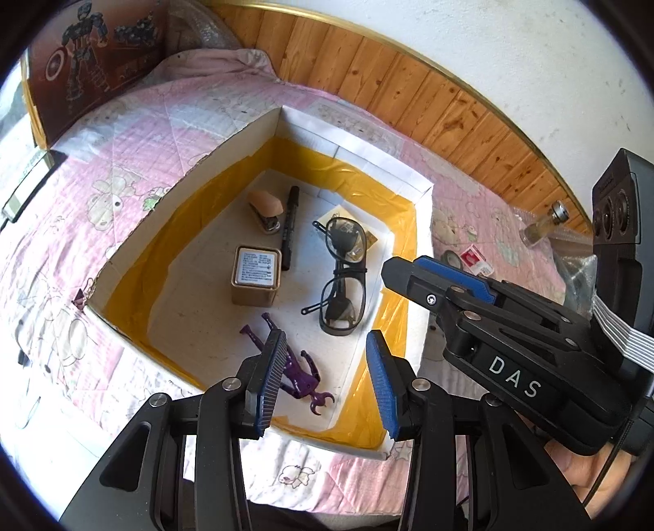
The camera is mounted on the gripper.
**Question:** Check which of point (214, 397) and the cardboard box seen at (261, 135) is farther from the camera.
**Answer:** the cardboard box seen at (261, 135)

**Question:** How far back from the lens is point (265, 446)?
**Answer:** 20.0 centimetres

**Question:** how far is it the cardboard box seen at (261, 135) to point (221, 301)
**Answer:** 20.2 centimetres

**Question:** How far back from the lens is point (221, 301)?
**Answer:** 25.8 centimetres

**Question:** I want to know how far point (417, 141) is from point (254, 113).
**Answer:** 44.9 centimetres

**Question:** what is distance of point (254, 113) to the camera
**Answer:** 43.8 centimetres

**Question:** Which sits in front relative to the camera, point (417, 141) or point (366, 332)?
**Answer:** point (366, 332)

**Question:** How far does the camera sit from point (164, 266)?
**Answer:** 20.3 centimetres

